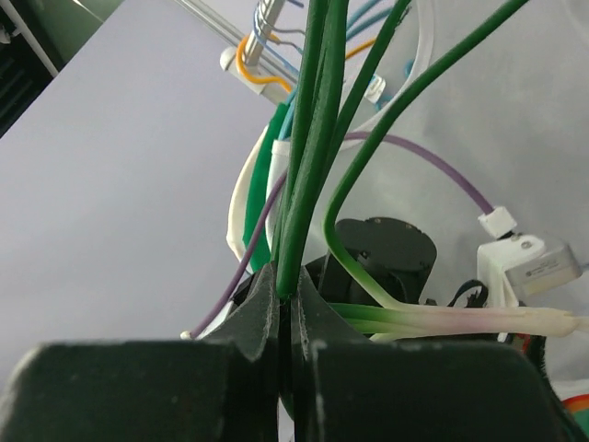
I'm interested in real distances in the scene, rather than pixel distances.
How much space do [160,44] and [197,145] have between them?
25.2 cm

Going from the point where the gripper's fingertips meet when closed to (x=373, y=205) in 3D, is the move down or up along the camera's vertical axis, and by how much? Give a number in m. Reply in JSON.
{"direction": "up", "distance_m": 0.038}

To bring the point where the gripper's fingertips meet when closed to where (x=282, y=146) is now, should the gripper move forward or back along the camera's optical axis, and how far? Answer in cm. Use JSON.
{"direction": "forward", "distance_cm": 20.4}

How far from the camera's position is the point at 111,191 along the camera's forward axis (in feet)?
2.557

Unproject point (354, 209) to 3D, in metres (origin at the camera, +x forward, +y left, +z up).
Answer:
(0.383, -0.066, 0.013)

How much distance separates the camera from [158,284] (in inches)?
31.20

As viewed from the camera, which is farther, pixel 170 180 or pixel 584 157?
pixel 170 180

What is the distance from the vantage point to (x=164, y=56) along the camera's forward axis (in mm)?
837

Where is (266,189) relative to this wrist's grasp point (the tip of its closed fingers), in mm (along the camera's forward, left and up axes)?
(244, 27, 56)

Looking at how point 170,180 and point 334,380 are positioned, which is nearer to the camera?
point 334,380

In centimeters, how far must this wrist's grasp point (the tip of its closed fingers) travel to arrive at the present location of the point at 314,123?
6.2

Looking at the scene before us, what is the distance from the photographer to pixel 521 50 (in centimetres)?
37.1

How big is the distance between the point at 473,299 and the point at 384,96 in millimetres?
220

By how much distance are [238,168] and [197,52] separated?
299 millimetres

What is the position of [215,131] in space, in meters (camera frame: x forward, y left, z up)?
(0.861, 0.184, 0.217)

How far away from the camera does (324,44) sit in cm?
11.9

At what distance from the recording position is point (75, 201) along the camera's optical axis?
0.756 m

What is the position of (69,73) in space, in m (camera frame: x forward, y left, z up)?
(0.775, 0.486, 0.324)

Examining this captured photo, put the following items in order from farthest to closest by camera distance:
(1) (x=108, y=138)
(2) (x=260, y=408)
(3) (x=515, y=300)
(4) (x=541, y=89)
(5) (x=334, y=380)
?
(1) (x=108, y=138) > (4) (x=541, y=89) > (3) (x=515, y=300) > (2) (x=260, y=408) > (5) (x=334, y=380)

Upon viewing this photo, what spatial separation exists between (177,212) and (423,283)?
686 millimetres

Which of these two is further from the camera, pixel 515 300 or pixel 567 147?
pixel 567 147

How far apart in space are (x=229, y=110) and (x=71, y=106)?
0.342 metres

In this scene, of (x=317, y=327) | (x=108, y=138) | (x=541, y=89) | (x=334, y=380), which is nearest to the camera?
(x=334, y=380)

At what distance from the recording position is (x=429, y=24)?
1.187 feet

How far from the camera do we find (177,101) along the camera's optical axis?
0.839 m

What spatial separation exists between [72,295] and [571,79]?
886mm

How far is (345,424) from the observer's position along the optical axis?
0.100 feet
